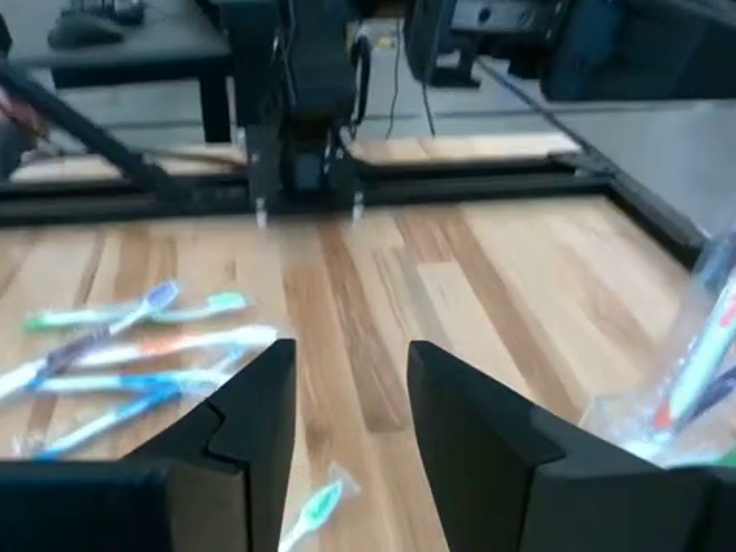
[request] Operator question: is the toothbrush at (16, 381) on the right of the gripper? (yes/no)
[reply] no
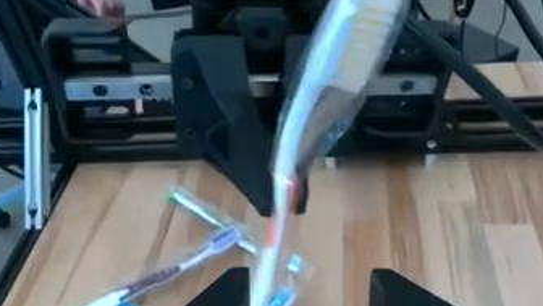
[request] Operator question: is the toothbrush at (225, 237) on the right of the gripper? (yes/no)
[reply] no
